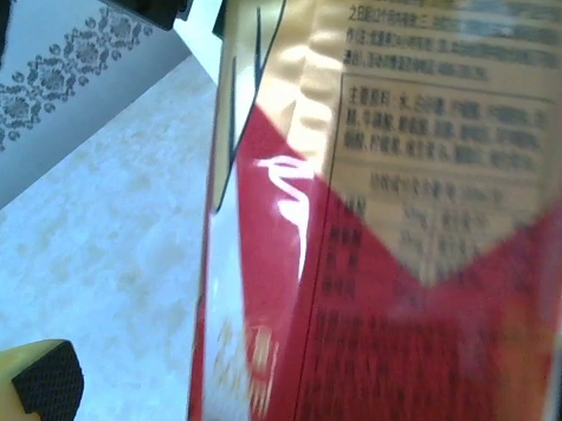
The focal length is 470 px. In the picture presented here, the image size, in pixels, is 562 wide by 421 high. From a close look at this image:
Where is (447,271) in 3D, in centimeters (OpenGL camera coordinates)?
(2.4, -0.9, -6.5)

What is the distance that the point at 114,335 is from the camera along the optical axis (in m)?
0.43

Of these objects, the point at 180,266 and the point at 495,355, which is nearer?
the point at 495,355

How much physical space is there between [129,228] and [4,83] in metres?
0.29

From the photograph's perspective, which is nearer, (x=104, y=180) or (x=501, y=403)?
(x=501, y=403)

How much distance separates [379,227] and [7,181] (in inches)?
28.64

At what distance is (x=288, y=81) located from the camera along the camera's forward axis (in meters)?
0.07

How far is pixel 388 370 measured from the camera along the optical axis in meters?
0.07

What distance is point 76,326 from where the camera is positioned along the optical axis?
0.45 meters

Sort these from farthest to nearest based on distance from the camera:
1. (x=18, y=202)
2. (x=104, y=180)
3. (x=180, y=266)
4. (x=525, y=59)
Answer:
(x=18, y=202) → (x=104, y=180) → (x=180, y=266) → (x=525, y=59)

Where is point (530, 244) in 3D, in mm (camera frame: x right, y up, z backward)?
(35, -5, -64)

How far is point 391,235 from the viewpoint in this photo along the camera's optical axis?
2.57 inches

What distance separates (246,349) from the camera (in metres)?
0.07

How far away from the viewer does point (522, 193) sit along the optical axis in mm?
63

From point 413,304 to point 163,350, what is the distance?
1.199 ft

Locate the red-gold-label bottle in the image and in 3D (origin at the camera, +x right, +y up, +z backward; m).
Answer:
(400, 253), at (0.017, -0.006, -0.065)

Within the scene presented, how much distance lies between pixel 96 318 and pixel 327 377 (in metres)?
0.43

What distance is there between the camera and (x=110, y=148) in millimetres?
614
